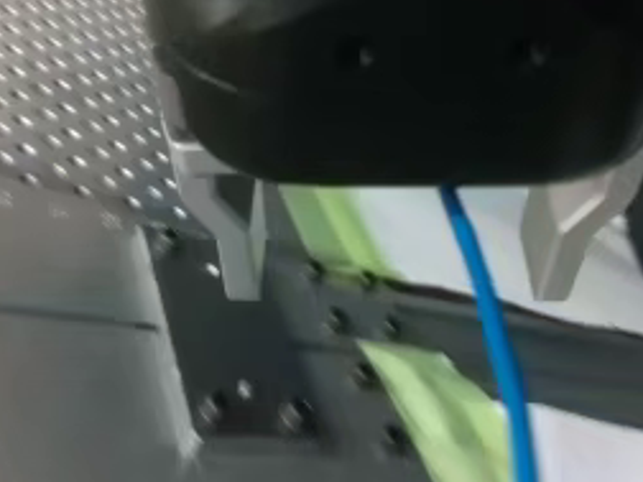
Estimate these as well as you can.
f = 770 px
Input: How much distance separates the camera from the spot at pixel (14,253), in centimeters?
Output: About 26.3 cm
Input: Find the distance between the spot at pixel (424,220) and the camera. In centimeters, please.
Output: About 45.2 cm
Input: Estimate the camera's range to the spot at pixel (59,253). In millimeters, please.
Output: About 274 mm
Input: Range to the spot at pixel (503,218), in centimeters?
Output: About 52.9 cm
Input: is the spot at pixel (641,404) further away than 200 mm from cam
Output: Yes
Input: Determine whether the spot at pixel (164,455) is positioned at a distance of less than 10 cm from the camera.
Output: No
